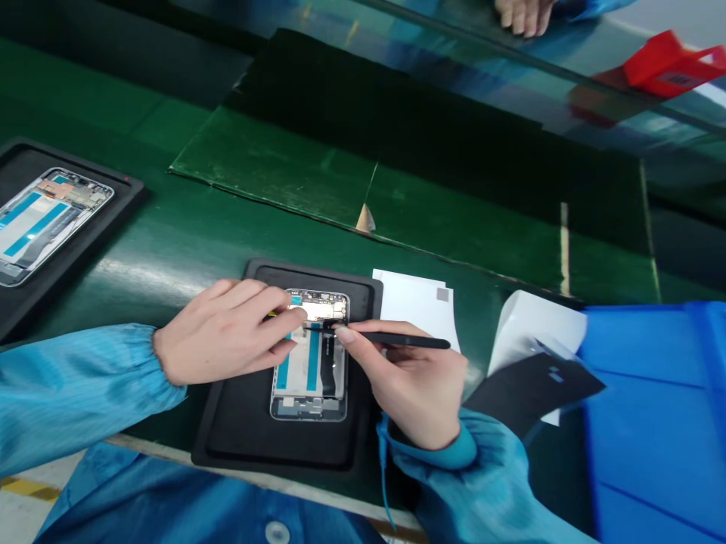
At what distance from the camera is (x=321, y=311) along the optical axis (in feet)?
0.870

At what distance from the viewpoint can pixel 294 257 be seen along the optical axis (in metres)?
0.283

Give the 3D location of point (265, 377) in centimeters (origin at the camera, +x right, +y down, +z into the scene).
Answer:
(-8.9, 13.7, 22.3)

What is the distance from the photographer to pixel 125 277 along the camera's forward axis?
175mm

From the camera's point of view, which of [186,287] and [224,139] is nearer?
[186,287]

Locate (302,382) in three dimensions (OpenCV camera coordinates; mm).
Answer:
(-57, 145, 241)

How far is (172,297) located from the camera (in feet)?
0.643

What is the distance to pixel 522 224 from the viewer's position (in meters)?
0.470

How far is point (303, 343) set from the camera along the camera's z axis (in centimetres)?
25.1

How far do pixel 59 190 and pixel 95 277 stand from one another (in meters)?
0.127

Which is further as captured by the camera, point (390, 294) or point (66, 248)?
point (390, 294)

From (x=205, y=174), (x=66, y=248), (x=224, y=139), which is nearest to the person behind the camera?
(x=66, y=248)

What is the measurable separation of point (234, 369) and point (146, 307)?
128 mm

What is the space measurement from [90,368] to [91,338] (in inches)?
1.28

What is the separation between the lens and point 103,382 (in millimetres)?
102

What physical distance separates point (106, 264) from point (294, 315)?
8.26 inches

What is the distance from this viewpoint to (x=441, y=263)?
384 mm

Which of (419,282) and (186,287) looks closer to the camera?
(186,287)

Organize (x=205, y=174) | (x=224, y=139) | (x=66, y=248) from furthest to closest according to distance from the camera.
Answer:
(x=224, y=139) > (x=205, y=174) > (x=66, y=248)

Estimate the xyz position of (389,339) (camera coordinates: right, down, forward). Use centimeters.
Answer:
(1.8, 7.6, 23.7)

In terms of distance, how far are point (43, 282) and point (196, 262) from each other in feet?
0.477

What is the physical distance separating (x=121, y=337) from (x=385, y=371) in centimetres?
21.2

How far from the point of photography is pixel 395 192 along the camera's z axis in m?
0.371
